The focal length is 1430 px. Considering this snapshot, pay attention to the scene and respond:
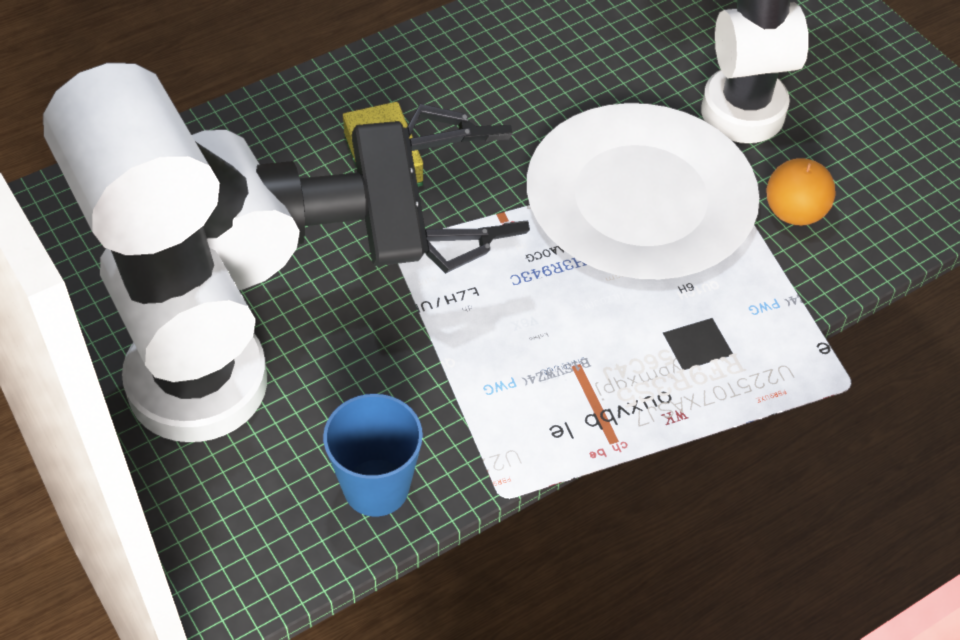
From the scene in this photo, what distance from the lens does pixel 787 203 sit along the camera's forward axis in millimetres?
1507

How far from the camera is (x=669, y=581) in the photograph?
2.136 metres

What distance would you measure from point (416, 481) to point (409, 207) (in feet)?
0.859

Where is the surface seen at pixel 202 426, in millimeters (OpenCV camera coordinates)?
(-261, 100, 1345)

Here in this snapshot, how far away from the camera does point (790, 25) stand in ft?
4.985

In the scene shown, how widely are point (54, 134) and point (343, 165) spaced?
49.8 centimetres

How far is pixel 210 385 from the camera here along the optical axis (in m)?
1.350

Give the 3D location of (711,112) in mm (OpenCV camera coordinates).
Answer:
(261, -234, 1609)

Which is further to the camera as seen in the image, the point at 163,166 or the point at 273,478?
the point at 273,478

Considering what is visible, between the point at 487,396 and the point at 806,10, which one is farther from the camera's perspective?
the point at 806,10

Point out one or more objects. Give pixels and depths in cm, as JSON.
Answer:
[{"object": "cup", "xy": [373, 450], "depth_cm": 134.8}]

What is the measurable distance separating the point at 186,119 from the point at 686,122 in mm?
565

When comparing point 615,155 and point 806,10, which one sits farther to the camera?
point 806,10

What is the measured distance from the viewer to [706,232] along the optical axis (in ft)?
5.007

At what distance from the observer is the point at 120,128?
108.6 centimetres

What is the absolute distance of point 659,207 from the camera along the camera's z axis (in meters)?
1.551

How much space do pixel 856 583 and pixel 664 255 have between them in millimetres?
871

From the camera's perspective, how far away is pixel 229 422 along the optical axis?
1.359 metres
